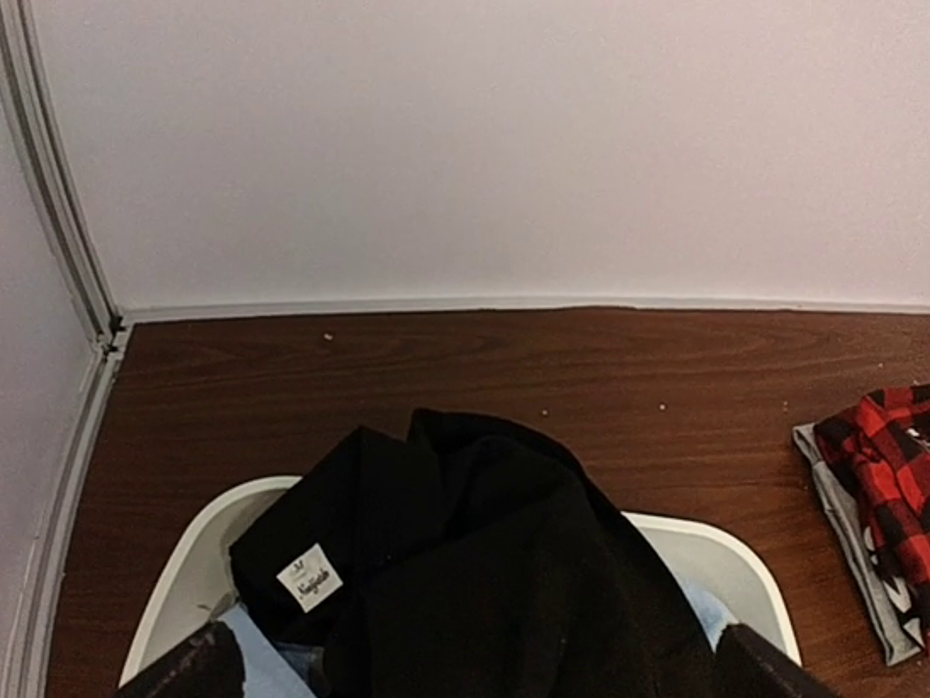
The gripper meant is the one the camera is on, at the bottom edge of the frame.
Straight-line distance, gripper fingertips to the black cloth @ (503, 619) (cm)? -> 16.4
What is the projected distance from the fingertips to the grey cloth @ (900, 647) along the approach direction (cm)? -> 14.4
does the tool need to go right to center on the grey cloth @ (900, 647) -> yes
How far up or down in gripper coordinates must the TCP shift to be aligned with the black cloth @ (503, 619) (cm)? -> 11.9 down
